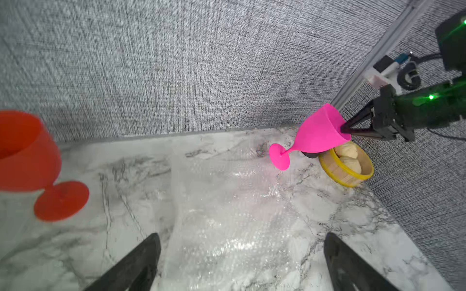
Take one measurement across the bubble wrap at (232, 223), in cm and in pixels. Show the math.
Actual span ≈ 27.6 cm
Edges: (175, 223), (293, 223)
Span in pixels = 293 - 175 = 118 px
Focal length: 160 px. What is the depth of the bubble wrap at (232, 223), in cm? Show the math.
Depth = focal length × actual span / span in pixels = 160 × 27.6 / 118 = 37.4 cm
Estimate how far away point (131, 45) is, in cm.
31.8
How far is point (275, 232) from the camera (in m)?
0.379
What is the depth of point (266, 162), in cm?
50.3
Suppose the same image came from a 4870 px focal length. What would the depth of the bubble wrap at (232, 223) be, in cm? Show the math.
Depth = focal length × actual span / span in pixels = 4870 × 27.6 / 118 = 1139.1 cm
